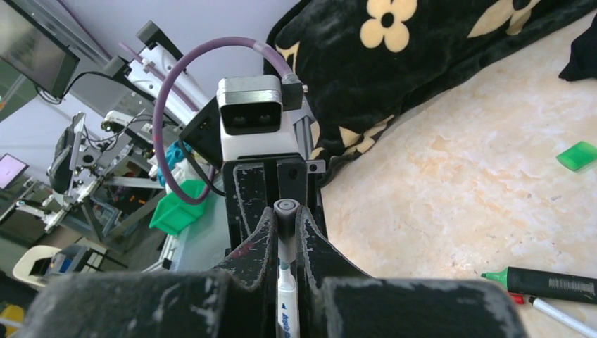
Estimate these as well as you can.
I want to know how far the point at 436,102 is from the point at 567,157. Answer in cm. Round it. Just the number. 25
Estimate the camera's range to the point at 567,157. Answer in cm. Round it. Just the number. 36
how far away is the point at 17,172 from the camera in this shot
Answer in cm. Round it. Just the number. 302
How much farther from the viewer is the point at 15,173 than the point at 436,102? Answer in cm. Round it. Just the number. 243
How far away does the point at 180,224 sit from the point where this was shot? Answer in cm. Round it. Just the number. 94
Compute the depth of the point at 477,17 in camera coordinates. Answer in cm. Round it. Just the number. 49
What's the distance between the point at 15,173 and the point at 180,224? Answer in cm. Round it. Just the number. 322
